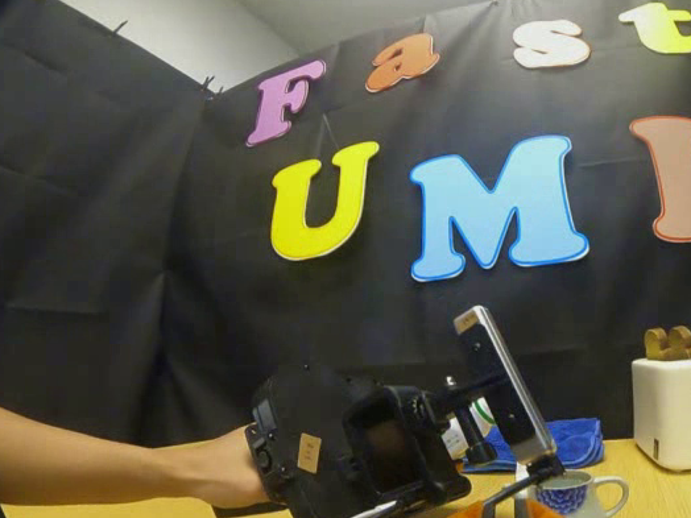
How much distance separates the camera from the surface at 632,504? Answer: Roughly 11.2 in
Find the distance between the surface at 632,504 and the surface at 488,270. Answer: Roughly 21.5 in
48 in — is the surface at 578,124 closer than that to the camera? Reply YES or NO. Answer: YES
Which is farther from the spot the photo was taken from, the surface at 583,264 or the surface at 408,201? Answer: The surface at 408,201
